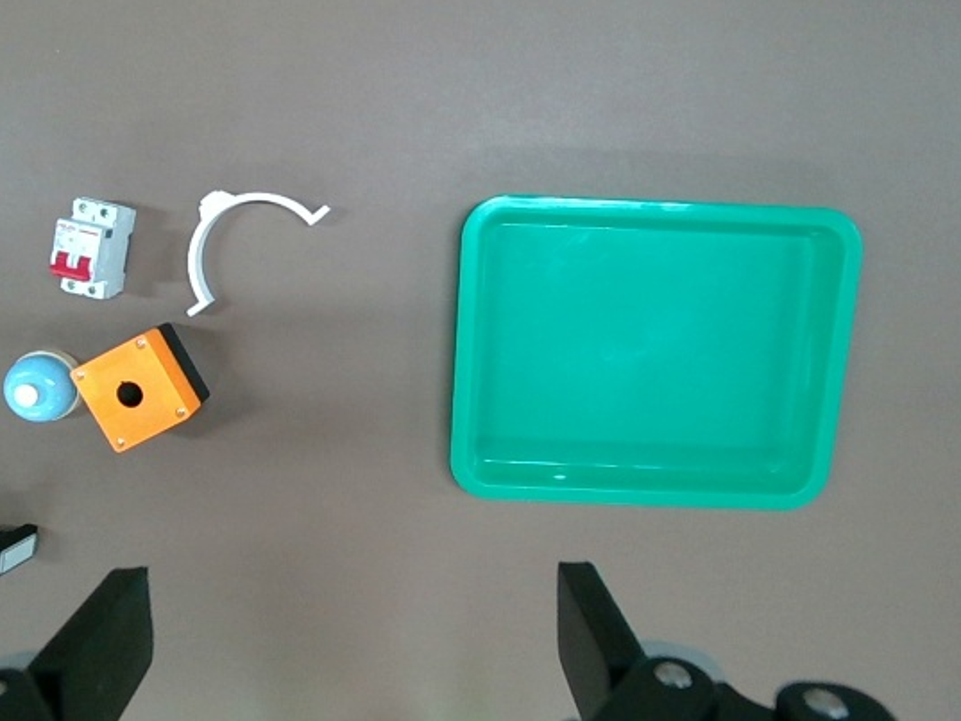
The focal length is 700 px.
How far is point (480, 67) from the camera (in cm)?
57.2
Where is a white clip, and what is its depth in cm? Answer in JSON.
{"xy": [219, 201], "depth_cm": 58.1}
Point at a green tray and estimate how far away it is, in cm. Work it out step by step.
Pixel: (652, 349)
Opposite edges: (457, 345), (845, 360)
Size in the image = sqrt((845 - 457)**2 + (360 - 345)**2) = 388 px
Real size ~ 32.6 cm
Depth = focal length * real size / size in the image = 700 * 32.6 / 388 = 58.8 cm
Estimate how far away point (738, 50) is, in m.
0.565
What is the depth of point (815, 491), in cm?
60.0
